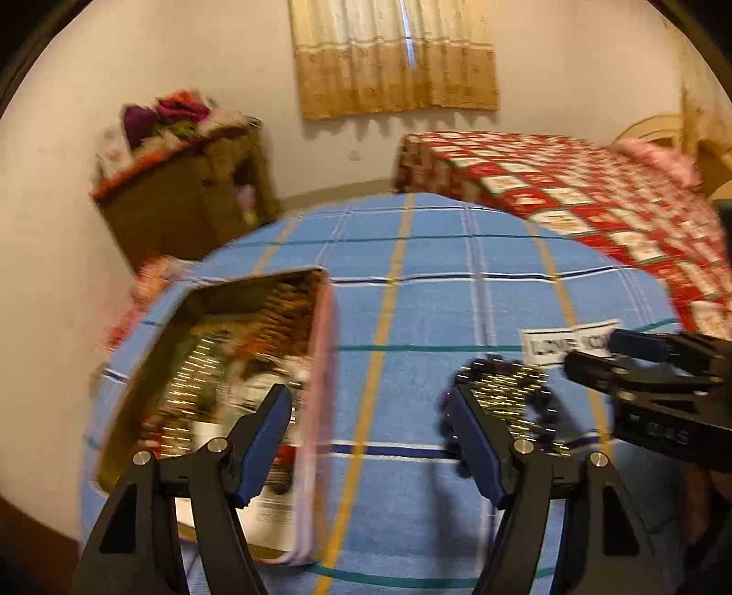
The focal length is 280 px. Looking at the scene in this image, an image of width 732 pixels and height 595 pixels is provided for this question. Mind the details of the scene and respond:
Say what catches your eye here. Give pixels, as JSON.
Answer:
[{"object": "gold bead chain", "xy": [507, 392]}, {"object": "purple bead bracelet", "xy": [547, 403]}, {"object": "open pink tin", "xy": [322, 365]}]

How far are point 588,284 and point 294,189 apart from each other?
2.203 m

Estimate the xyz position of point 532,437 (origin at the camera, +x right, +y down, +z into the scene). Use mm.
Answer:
(94, 70, 131)

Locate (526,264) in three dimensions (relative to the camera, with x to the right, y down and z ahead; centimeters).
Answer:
(15.4, -5.0, 24.3)

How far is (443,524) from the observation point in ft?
0.363

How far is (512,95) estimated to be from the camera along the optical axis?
4.952ft

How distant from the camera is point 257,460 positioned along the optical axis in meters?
0.073

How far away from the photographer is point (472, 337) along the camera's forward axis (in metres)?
0.199

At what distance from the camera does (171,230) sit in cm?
93.7

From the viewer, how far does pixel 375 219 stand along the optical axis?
350 mm

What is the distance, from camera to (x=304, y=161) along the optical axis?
1874mm

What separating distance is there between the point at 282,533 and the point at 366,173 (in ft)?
7.406

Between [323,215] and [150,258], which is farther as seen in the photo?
[150,258]

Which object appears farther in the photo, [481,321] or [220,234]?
[220,234]

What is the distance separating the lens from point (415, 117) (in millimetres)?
1711

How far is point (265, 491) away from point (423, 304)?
0.182 meters

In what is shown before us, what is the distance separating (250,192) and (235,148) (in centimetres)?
30.9

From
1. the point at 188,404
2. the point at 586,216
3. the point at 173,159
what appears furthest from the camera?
the point at 173,159
